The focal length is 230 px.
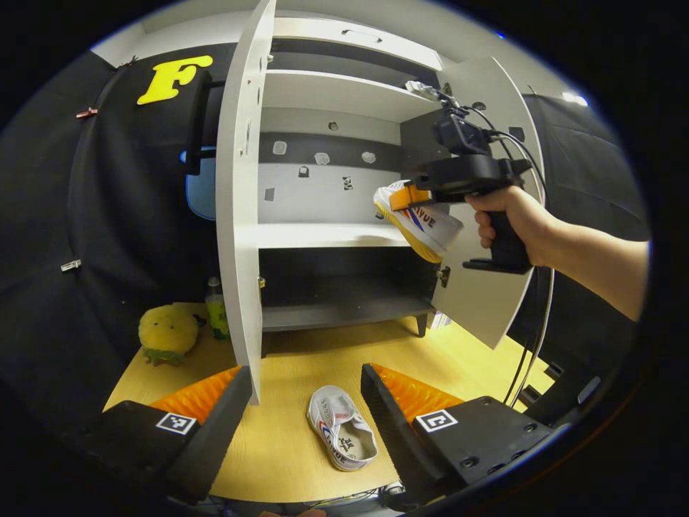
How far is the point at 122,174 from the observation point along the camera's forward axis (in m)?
0.470

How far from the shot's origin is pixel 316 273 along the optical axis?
758mm

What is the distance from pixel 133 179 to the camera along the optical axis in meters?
0.501

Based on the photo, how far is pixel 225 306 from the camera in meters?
0.184

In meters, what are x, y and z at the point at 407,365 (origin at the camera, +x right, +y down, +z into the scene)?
(0.171, 0.302, 0.508)

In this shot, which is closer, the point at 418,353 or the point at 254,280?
the point at 254,280

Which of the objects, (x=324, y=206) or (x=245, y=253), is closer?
(x=245, y=253)

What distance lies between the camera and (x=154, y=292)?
0.649m

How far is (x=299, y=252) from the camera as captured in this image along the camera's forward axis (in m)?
0.735

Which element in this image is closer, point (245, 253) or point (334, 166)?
point (245, 253)

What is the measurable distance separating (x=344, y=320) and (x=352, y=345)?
13.7 cm

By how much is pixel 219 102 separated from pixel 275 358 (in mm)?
956

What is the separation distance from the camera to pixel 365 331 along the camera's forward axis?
0.648 m

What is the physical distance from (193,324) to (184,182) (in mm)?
532

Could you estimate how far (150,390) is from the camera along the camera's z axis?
0.270 m

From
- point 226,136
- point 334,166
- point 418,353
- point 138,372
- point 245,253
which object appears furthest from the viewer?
point 334,166

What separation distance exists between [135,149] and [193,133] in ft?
2.482

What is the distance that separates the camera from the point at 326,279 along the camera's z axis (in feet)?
2.348

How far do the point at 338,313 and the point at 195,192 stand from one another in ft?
2.073

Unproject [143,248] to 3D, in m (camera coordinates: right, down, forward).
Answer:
(-0.716, -0.042, 0.590)

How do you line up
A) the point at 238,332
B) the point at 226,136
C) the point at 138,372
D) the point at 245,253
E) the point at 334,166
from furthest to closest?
the point at 334,166, the point at 138,372, the point at 245,253, the point at 238,332, the point at 226,136

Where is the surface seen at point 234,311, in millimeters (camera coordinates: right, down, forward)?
(-99, 57, 187)

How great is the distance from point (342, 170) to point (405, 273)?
0.432 meters
